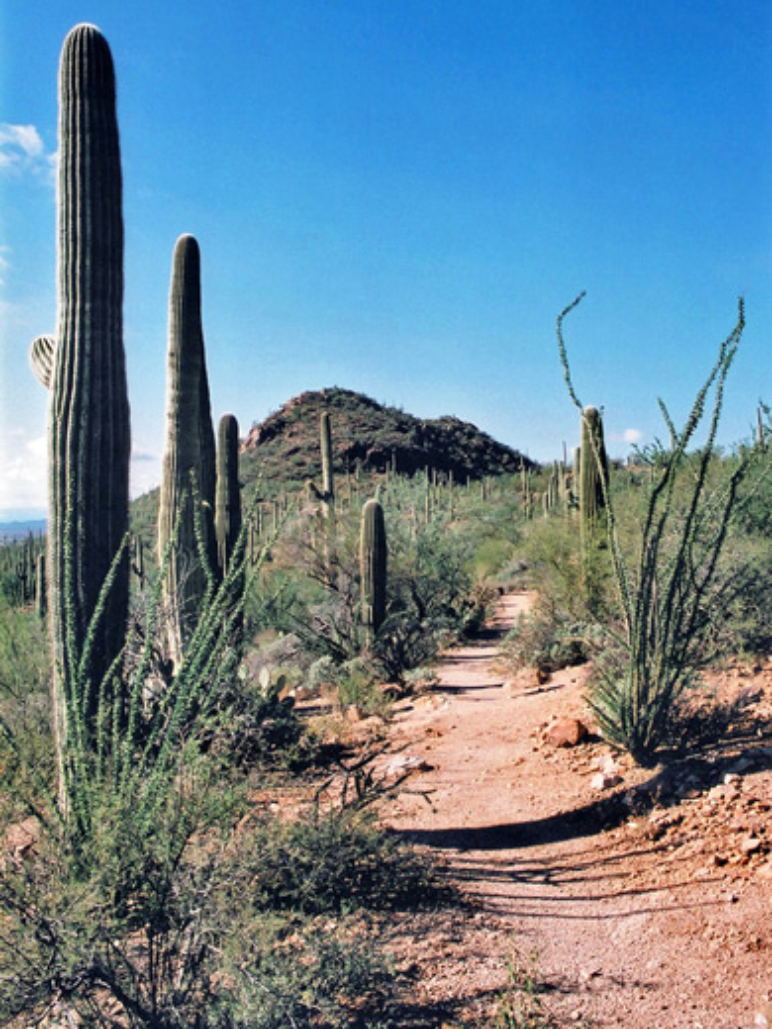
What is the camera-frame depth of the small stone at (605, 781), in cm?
639.1
